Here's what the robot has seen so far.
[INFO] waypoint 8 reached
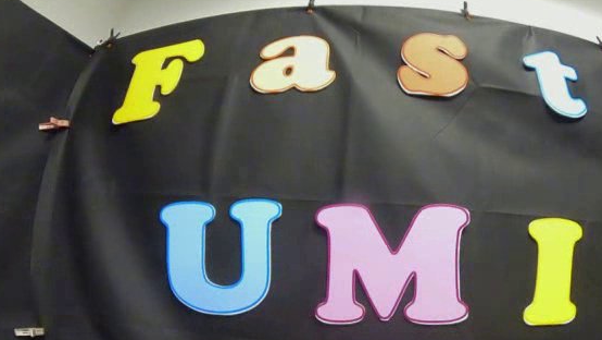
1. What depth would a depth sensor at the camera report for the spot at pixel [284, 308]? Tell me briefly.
About 74.8 cm from the camera.
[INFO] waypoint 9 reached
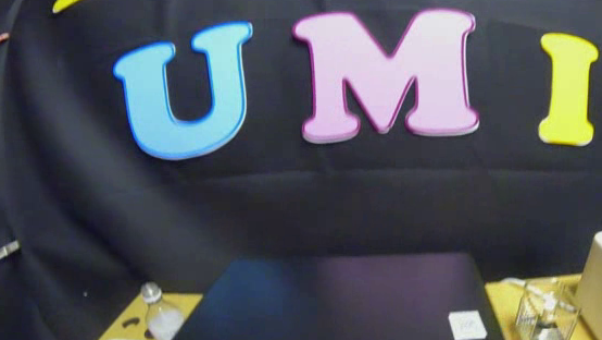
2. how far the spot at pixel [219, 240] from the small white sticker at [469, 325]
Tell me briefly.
Somewhere around 62.7 cm.
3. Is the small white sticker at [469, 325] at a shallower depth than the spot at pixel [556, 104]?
yep
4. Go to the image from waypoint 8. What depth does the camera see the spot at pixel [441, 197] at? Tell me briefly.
About 77.4 cm from the camera.
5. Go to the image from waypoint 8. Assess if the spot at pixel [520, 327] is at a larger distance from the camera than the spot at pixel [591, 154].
nope
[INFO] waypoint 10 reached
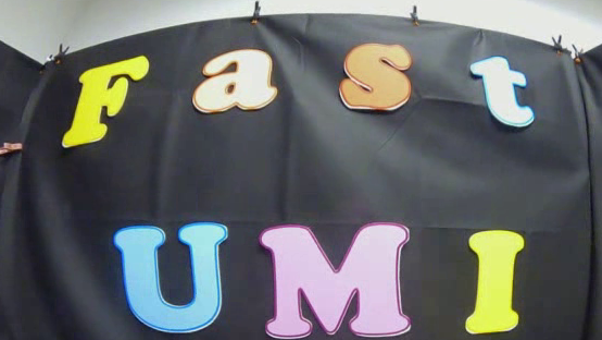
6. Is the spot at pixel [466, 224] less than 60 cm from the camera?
nope
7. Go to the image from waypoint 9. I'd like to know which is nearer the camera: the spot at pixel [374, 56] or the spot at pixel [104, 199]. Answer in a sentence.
I'd say the spot at pixel [374, 56].
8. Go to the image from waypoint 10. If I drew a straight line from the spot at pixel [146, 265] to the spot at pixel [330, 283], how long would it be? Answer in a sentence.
The distance is about 48.1 cm.
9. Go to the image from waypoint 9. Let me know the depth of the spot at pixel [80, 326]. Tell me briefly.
Roughly 77.2 cm from the viewpoint.
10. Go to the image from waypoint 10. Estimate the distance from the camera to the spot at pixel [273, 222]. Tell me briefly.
Estimated at 84.1 cm.
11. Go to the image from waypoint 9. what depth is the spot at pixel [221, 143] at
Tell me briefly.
Looks like 73.3 cm.
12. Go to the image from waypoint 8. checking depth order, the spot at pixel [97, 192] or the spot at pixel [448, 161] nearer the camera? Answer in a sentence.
That would be the spot at pixel [448, 161].
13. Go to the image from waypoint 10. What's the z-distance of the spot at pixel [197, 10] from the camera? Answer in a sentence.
That's 110.9 cm.
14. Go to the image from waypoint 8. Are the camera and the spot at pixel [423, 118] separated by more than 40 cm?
yep
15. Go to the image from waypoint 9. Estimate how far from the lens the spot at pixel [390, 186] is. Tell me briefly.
70.5 cm or so.
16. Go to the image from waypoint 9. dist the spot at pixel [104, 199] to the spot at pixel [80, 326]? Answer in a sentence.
It's about 41.4 cm.
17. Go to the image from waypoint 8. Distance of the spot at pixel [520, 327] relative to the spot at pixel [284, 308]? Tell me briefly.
Best guess: 56.0 cm.
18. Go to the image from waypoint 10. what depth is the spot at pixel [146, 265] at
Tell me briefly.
Estimated at 83.3 cm.
